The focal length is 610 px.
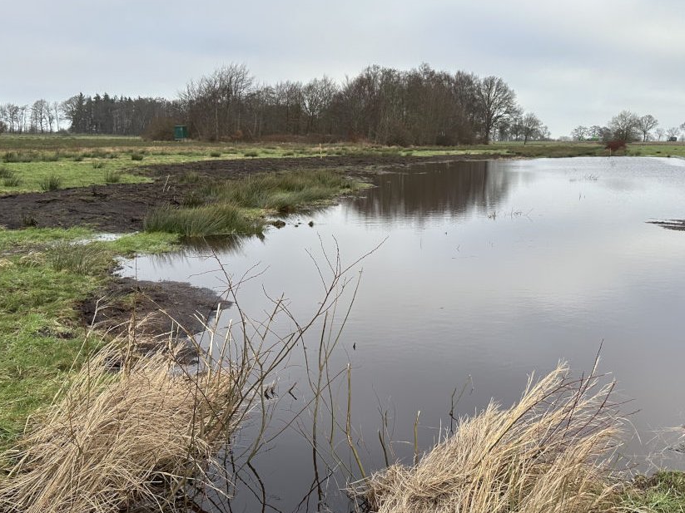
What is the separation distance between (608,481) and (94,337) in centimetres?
478

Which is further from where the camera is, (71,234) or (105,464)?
(71,234)

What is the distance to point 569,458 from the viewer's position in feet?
10.8

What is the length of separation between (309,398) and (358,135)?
6186cm

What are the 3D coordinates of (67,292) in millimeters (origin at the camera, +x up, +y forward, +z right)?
(-446, 7784, -3409)

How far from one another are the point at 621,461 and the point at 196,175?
65.1 feet

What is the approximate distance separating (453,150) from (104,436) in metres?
63.0

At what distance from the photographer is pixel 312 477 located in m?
4.13

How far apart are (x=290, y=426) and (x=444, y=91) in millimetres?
73992

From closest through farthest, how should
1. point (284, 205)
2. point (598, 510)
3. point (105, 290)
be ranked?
1. point (598, 510)
2. point (105, 290)
3. point (284, 205)

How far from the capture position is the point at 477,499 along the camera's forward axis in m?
3.11

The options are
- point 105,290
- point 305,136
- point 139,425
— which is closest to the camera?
point 139,425

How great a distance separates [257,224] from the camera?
14.0 m

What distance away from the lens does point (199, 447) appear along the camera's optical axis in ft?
13.4

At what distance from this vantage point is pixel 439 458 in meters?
3.60

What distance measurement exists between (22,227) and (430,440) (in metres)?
10.6

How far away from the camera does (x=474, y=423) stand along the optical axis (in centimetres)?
378

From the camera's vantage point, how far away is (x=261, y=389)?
4.36 metres

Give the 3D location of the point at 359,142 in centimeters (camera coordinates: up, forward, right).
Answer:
(1143, 6146, 171)

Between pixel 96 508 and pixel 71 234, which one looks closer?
pixel 96 508

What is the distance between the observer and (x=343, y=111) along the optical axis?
6855 cm

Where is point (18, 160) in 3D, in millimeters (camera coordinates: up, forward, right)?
(3919, 25796, -13231)

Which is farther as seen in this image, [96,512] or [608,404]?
[608,404]
